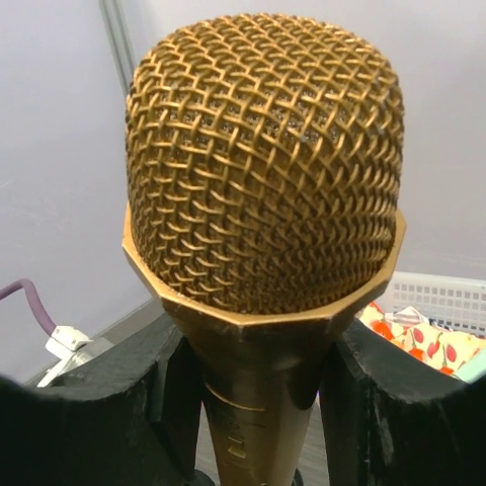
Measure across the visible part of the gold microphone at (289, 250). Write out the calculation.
Real span ≈ 5.0 cm
Opposite edges: (125, 250), (399, 250)
Span in pixels = 399 - 125 = 274 px
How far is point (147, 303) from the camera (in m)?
0.90
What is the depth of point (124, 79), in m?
0.88
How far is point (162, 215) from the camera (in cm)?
6.7
